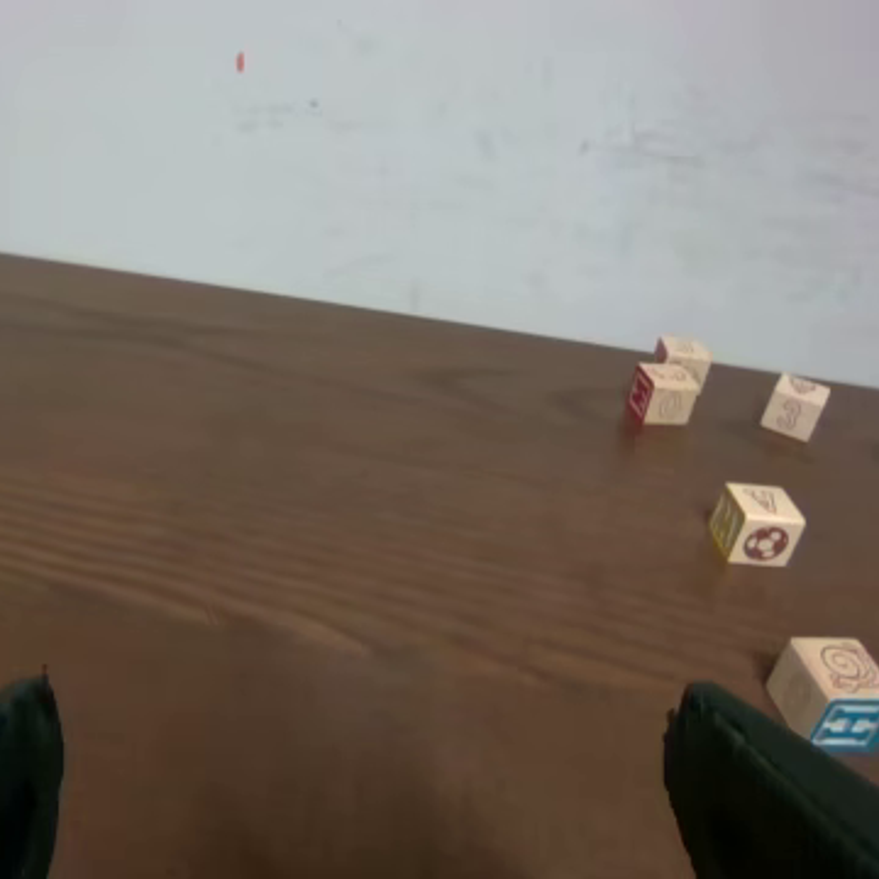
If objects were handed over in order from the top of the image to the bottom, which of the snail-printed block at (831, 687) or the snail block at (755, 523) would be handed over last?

the snail-printed block

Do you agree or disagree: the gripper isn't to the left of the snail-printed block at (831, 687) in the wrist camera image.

disagree

